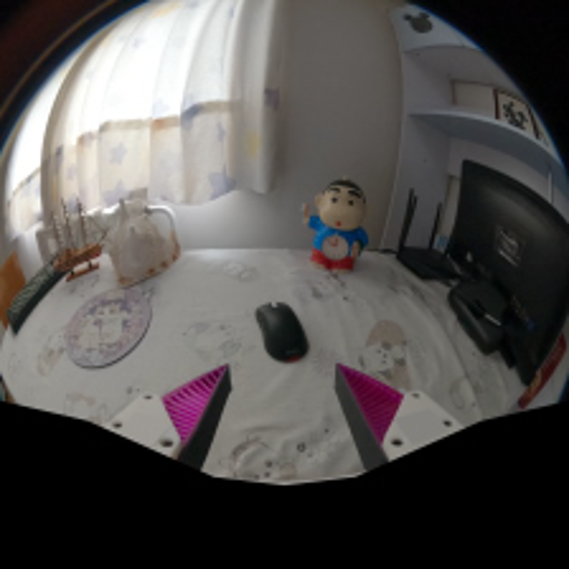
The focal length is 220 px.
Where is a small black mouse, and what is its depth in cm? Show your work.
Position in the image: (283, 334)
Edge pixels: (265, 337), (301, 325)
Apparent size = √((301 − 265)² + (337 − 325)²) = 38 px
Real size ≈ 5.9 cm
Depth = focal length × real size ÷ apparent size = 220 × 5.9 ÷ 38 = 34.2 cm
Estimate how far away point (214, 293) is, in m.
0.44
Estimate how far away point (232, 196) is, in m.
0.75
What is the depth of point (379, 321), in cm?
40.7
